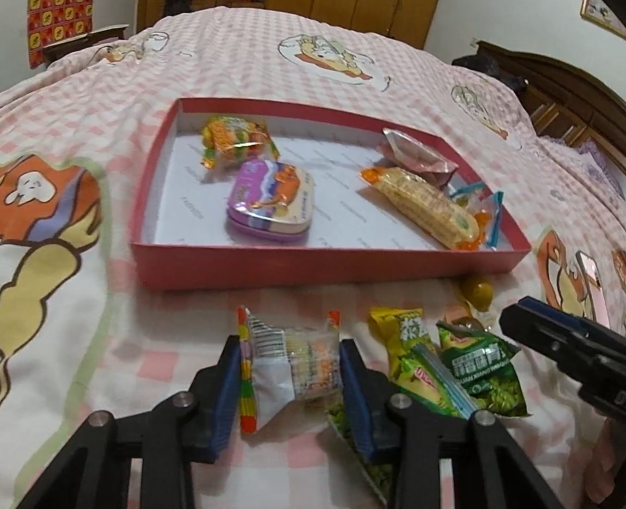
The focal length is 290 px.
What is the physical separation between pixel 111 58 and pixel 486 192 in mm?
753

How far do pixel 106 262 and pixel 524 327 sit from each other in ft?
0.731

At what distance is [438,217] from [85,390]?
0.231 metres

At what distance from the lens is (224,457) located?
90mm

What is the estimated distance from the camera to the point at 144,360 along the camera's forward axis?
0.103m

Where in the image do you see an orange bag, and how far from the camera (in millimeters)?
(237, 139), 184 millimeters

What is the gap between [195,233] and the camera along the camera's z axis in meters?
0.149

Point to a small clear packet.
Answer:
(296, 364)

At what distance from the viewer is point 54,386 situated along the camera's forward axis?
7.6 cm

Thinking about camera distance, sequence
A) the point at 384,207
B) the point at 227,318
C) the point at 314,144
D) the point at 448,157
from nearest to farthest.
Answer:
the point at 227,318 → the point at 384,207 → the point at 314,144 → the point at 448,157

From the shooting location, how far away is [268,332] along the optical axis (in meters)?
0.104

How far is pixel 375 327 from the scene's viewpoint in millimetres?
149

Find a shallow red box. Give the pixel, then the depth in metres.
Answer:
[320,275], 0.141 metres

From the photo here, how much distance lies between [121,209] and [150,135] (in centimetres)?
10.0

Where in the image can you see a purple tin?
[270, 201]

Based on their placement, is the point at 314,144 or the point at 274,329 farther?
the point at 314,144

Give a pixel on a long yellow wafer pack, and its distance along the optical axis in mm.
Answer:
[418,206], 199 mm

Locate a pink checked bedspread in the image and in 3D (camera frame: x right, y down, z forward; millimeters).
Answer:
(65, 114), at (-279, -171, 211)

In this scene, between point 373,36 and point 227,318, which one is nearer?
point 227,318

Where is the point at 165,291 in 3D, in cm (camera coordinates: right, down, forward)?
(-7.1, 1.8, 12.6)

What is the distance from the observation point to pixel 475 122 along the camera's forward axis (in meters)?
0.668

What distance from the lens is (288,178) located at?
6.83 inches

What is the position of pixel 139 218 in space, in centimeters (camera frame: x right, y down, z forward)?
(-8.0, -1.8, 11.6)
